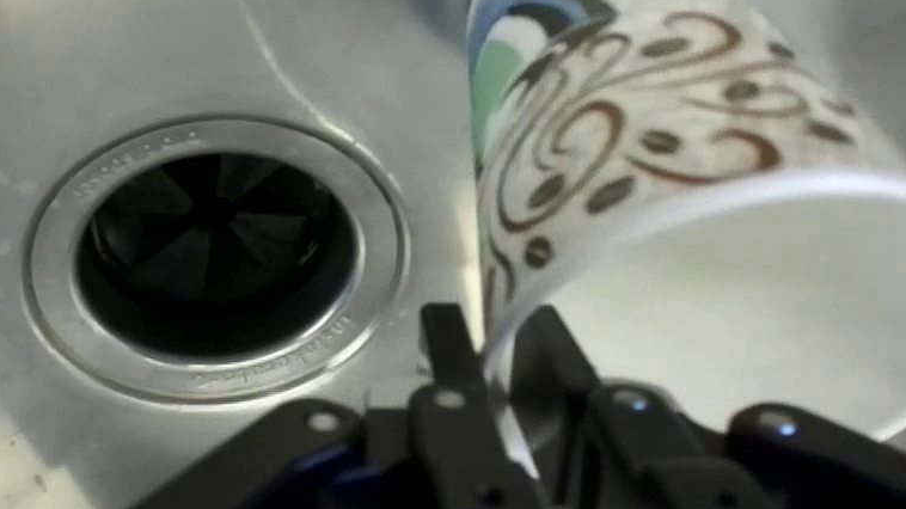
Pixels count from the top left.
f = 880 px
Prompt: If an editor dragged the two together until they overlapped, respecting occlusion by depth, which of the cup or the drain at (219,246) would stay fully visible?
[A] the drain [B] the cup
Response: [B] the cup

Prompt: If you sort the drain and the cup by negative x ascending, which is at index 0, the drain or the cup?
[A] the drain [B] the cup
Response: [B] the cup

Prompt: If the photo were flipped vertically, which side would the drain be on, right or left?
[A] right [B] left
Response: [B] left

Prompt: One statement says the cup is right of the image centre; another says it is left. Which should be accepted, the second or the first?
[A] the first [B] the second
Response: [A] the first

Prompt: If y coordinates were measured upward from the bottom edge of the photo, which of the drain or the cup would have the smaller y?
[A] the drain [B] the cup
Response: [A] the drain

Prompt: A list sorted from nearest to farthest from the camera puts the drain before the cup. Is that order wrong or correct?
[A] wrong [B] correct
Response: [A] wrong

